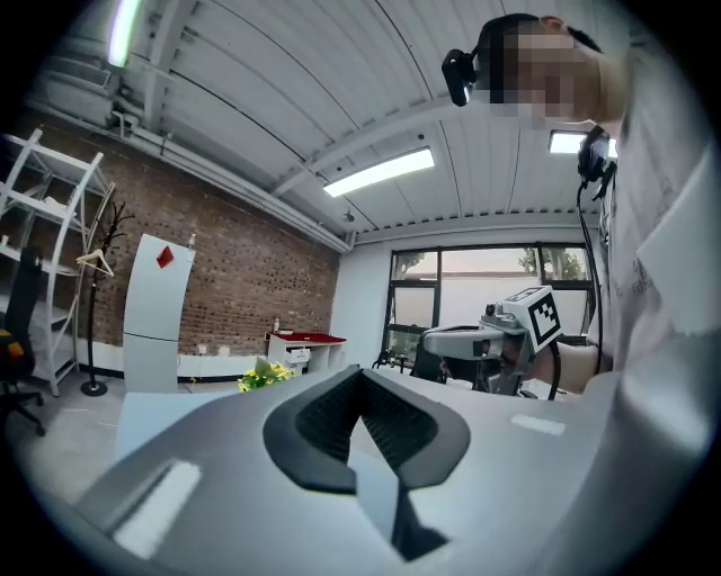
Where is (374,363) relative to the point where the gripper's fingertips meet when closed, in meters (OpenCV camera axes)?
(0.257, 1.382, 2.720)

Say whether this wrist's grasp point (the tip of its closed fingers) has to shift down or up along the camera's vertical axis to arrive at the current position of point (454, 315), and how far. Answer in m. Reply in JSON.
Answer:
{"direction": "down", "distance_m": 0.490}

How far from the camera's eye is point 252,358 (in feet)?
7.22

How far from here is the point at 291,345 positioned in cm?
211.0

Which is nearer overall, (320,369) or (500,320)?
(500,320)

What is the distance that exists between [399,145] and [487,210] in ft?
5.63

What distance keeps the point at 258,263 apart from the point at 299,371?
5.660ft

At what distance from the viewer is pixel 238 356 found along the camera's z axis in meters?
2.02

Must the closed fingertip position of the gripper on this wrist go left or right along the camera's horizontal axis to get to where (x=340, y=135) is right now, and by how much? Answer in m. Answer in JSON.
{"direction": "left", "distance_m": 0.203}

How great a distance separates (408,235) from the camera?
295.9 cm

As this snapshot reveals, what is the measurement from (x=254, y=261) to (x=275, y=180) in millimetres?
1261

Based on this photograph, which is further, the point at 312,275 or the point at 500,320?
the point at 312,275

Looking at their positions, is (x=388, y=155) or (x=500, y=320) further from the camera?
(x=388, y=155)

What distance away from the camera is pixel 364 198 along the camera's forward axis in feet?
7.99

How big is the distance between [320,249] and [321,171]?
164.7cm

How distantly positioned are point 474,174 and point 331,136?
1690 mm

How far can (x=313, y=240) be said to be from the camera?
3236 millimetres

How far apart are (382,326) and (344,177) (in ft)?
8.31

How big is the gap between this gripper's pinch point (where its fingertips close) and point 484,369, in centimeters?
17.8

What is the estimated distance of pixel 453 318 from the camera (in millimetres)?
2597

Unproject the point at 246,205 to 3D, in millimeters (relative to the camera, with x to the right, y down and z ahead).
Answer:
(-1683, -1164, 2109)

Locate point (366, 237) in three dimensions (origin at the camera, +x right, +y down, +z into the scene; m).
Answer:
(0.147, -0.952, 3.453)

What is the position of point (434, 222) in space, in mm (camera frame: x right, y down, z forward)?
(1293, -1066, 2703)

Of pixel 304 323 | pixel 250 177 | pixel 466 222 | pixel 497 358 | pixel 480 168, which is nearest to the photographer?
pixel 497 358

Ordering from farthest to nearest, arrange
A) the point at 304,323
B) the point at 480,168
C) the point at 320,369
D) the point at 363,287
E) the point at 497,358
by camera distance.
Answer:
1. the point at 363,287
2. the point at 304,323
3. the point at 320,369
4. the point at 480,168
5. the point at 497,358

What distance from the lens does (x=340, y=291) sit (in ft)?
12.02

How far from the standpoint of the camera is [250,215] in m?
2.18
